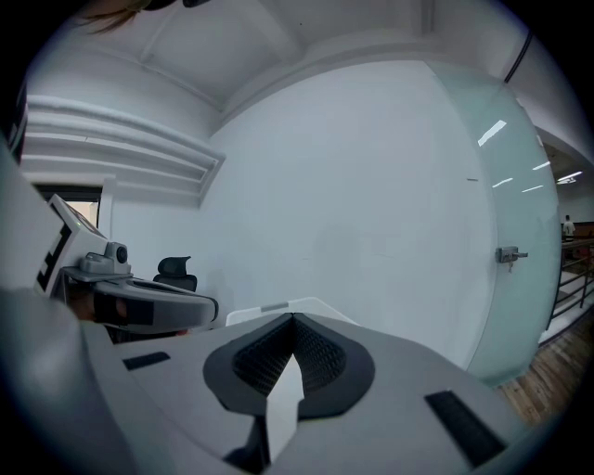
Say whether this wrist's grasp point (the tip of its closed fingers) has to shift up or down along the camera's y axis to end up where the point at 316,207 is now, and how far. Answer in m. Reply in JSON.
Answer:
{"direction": "up", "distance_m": 0.267}

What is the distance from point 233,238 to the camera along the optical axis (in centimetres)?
115.6

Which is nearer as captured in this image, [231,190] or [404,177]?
[404,177]

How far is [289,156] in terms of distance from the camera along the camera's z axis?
0.890 metres

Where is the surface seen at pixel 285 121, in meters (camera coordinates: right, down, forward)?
(-0.069, -0.949, 0.889)

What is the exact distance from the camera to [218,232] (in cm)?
125.2

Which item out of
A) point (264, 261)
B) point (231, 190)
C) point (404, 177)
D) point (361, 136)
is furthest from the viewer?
point (231, 190)

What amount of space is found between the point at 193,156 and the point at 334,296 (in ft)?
5.610

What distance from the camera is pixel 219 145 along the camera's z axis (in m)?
1.252

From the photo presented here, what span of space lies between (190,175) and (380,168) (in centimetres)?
181.9

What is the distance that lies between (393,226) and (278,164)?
83.8 cm

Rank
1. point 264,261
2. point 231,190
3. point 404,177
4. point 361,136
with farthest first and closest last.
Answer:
1. point 231,190
2. point 264,261
3. point 361,136
4. point 404,177

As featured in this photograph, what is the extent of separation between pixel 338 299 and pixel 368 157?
84.6 cm

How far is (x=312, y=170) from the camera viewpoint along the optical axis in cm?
82.3

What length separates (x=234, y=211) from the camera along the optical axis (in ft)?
3.750

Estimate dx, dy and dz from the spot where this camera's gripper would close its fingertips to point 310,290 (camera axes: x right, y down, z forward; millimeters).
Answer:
(110, 252, 755)

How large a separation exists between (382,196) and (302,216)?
18.94 inches

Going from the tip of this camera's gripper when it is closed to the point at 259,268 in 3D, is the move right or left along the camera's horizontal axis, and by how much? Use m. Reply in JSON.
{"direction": "left", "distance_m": 0.258}

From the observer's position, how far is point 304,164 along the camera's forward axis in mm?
842

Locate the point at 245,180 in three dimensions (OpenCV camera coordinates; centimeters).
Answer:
(-40.5, -52.0, 107.6)

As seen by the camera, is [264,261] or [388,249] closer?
[388,249]

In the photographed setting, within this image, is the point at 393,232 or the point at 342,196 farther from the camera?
the point at 342,196

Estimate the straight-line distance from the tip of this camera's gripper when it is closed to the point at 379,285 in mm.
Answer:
765

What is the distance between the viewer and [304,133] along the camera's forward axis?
828mm

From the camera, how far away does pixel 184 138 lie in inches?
32.19

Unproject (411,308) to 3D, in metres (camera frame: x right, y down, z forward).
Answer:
(0.646, 0.361, 0.599)

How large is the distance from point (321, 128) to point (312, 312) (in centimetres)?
105.0
